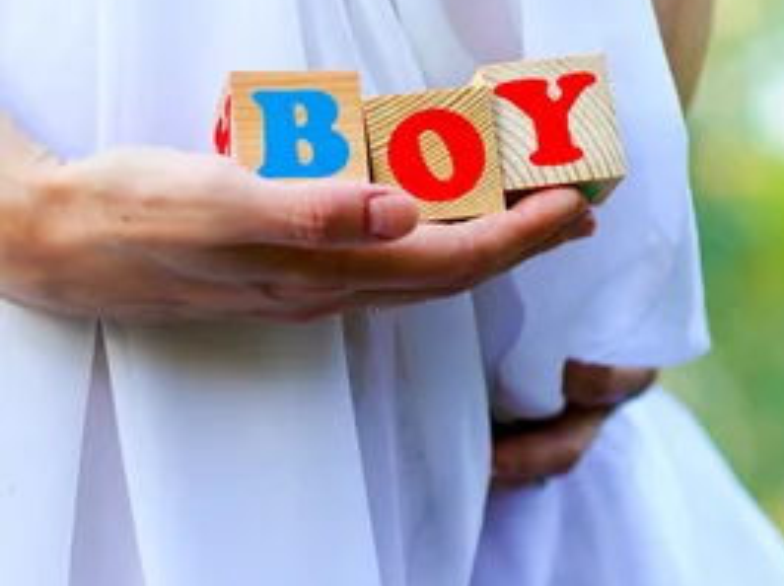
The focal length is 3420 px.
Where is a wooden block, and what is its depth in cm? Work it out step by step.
Location: (294, 125)
Edge pixels: (220, 113), (365, 137)
Size in the image = sqrt((365 - 220)**2 + (137 - 113)**2) = 147 px
True size ~ 4.7 cm
Distance = focal length * true size / size in the image = 3420 * 4.7 / 147 = 109.3 cm
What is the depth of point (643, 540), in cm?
134.7
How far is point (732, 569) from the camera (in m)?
1.475
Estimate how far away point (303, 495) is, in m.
1.136
